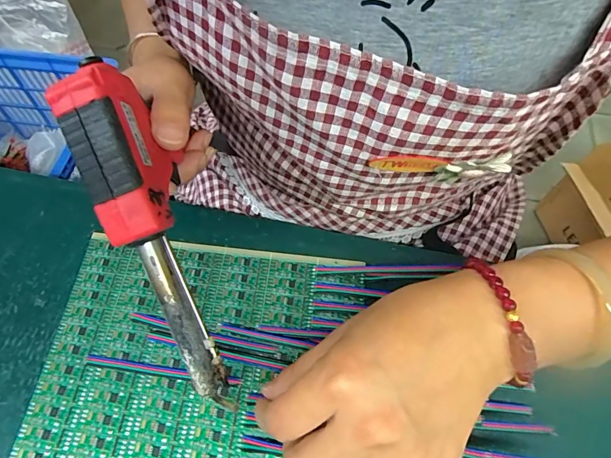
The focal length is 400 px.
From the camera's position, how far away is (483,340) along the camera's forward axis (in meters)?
0.187

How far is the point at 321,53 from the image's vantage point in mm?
188

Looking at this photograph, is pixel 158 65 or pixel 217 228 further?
pixel 217 228

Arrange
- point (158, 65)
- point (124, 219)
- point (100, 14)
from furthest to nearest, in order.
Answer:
point (100, 14), point (158, 65), point (124, 219)

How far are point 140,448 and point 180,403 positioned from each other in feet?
0.102

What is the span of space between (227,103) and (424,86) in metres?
0.176

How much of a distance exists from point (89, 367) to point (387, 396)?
18.2 cm

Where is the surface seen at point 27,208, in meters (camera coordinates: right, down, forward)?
(-0.212, -0.016, 0.287)

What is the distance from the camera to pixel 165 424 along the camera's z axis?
223 millimetres

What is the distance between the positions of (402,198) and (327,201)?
60 millimetres

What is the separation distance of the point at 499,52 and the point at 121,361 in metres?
0.262

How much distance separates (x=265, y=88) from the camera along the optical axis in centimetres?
22.2

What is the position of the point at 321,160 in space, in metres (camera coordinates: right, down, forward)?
(0.010, -0.044, 0.257)

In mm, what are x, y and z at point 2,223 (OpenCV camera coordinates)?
(-229, -4, 283)

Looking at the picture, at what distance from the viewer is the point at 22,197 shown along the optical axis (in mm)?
292

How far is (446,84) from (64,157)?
27.50 inches

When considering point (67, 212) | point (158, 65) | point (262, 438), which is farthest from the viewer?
point (67, 212)

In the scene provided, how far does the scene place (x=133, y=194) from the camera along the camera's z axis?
6.99 inches

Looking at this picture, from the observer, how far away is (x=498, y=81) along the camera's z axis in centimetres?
19.3

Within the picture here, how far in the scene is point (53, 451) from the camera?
0.213 m

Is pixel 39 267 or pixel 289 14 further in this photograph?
pixel 39 267

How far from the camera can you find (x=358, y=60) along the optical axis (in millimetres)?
187

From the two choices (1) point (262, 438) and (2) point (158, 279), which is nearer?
(2) point (158, 279)
